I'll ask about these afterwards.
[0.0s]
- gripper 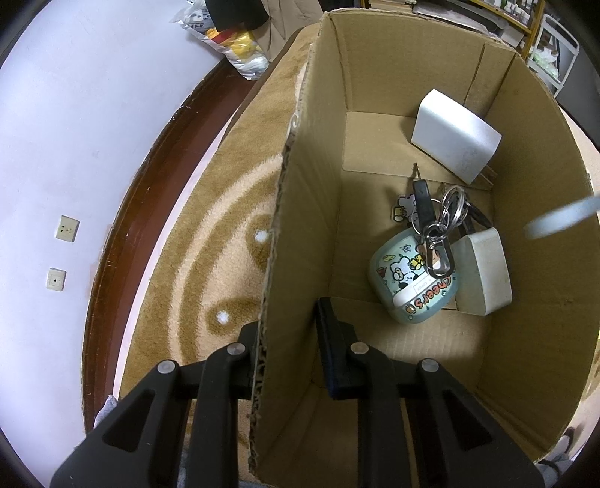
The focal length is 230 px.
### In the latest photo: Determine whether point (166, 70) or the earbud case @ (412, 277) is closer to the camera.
earbud case @ (412, 277)

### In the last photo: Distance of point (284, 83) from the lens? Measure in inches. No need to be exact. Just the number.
10

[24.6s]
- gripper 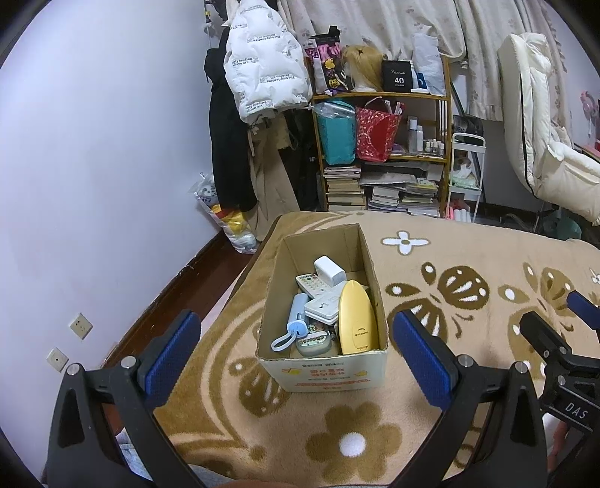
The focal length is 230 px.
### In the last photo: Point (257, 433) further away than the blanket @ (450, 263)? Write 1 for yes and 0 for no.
0

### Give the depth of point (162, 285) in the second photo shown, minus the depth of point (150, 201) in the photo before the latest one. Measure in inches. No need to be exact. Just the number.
8

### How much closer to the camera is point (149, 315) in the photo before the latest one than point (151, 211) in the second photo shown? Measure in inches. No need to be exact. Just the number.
28

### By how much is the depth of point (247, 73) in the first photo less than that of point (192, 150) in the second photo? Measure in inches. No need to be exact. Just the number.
10

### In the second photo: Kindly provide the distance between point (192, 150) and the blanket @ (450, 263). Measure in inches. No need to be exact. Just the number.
48

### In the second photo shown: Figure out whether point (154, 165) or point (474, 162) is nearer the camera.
point (154, 165)

